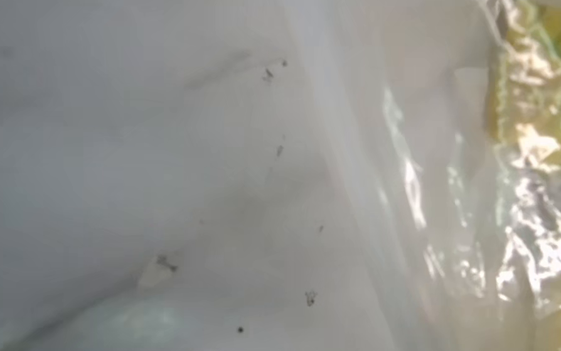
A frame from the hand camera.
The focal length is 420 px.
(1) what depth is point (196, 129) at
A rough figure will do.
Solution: 10 centimetres
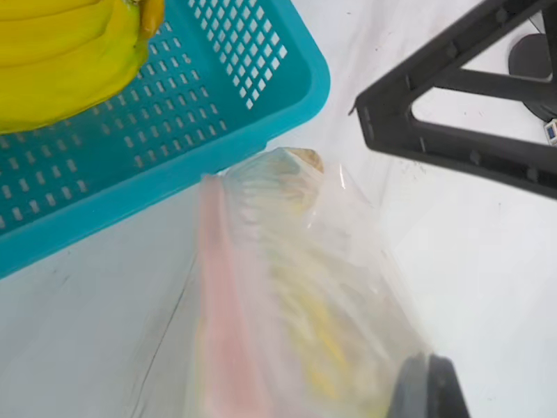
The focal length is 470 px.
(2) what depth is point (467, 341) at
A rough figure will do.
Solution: 40 centimetres
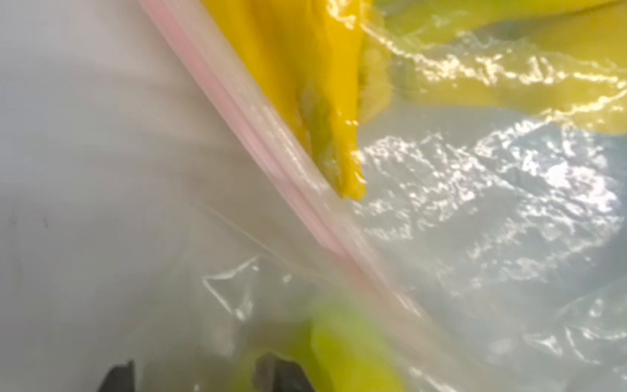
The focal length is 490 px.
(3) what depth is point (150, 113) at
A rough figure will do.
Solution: 12 centimetres
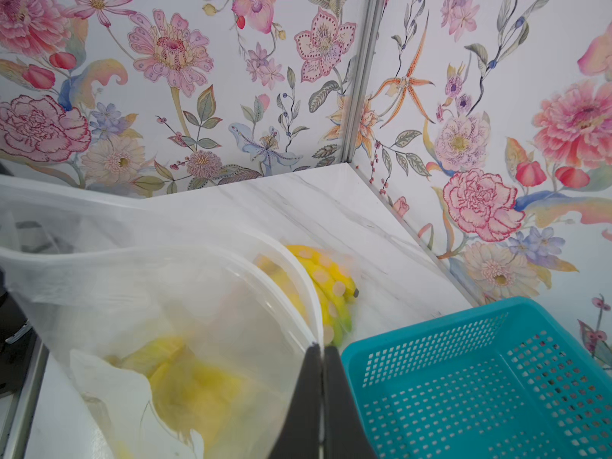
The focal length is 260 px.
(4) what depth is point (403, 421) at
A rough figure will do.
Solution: 37 centimetres
